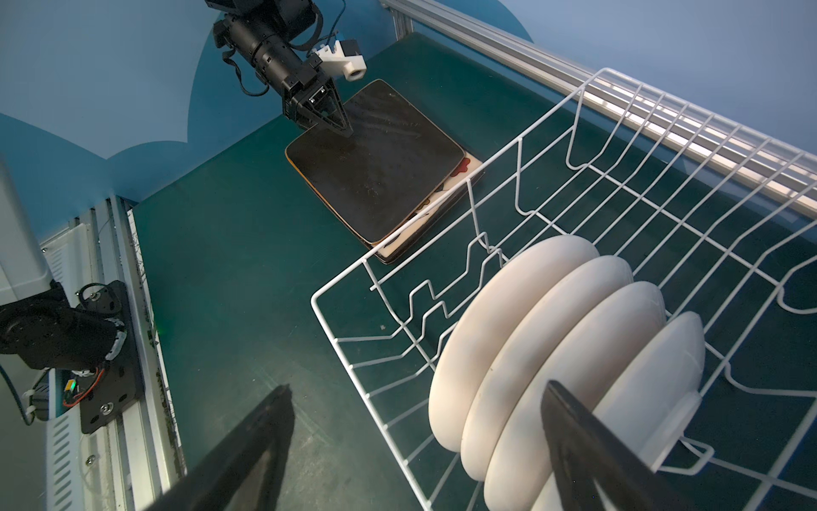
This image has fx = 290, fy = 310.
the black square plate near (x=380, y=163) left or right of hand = left
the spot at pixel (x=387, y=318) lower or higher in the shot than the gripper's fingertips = higher
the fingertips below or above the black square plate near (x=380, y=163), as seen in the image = below
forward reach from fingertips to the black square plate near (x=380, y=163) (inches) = 16.0
